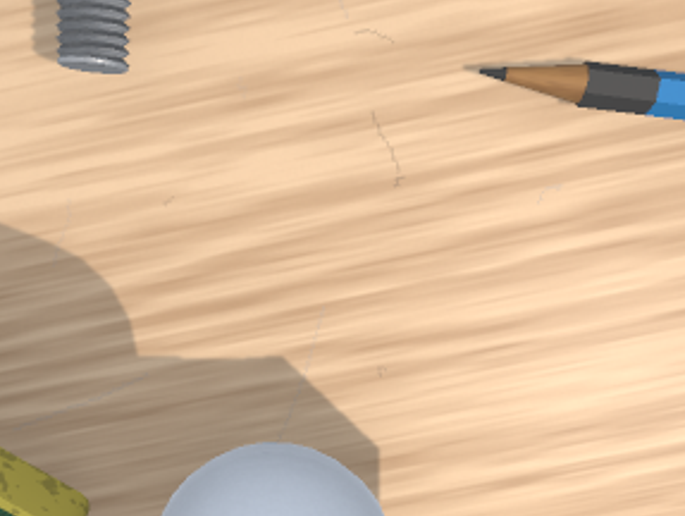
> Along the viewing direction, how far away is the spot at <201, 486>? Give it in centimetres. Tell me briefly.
About 11.9 centimeters from the camera.
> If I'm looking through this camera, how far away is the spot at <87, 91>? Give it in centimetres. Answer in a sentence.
The spot at <87, 91> sits about 14.0 centimeters away.
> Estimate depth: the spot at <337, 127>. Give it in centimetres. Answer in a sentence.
It's 14.3 centimeters away.
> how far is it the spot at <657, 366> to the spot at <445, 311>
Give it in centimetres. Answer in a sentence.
I'd say 4.3 centimeters.
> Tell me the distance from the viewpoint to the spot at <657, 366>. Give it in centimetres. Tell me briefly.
About 15.1 centimeters.
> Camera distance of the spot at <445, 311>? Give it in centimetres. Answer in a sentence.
That's 14.7 centimeters.
